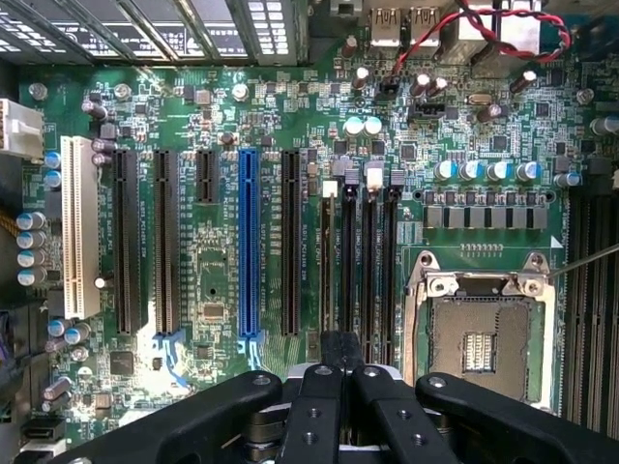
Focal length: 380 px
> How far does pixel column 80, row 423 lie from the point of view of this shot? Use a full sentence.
Pixel column 80, row 423 is at a depth of 7.8 inches.
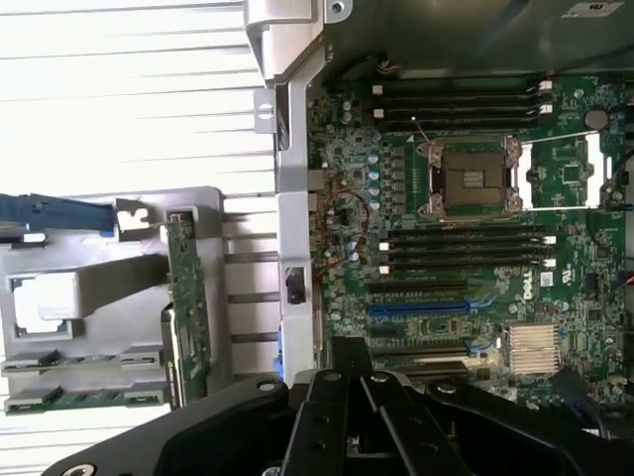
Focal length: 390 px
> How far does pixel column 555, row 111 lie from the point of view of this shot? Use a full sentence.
Pixel column 555, row 111 is at a depth of 13.9 inches.
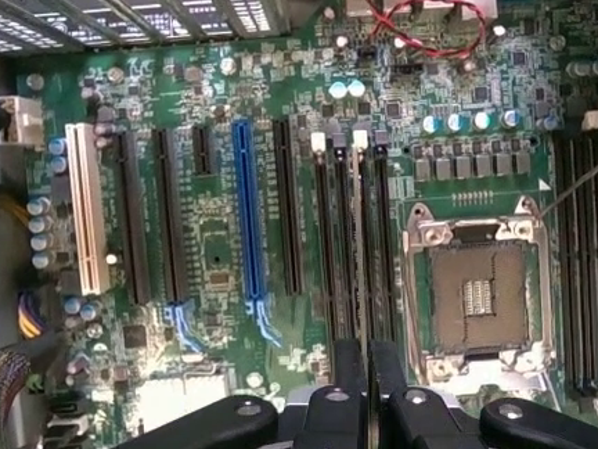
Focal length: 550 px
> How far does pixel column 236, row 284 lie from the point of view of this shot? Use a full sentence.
Pixel column 236, row 284 is at a depth of 11.5 inches.
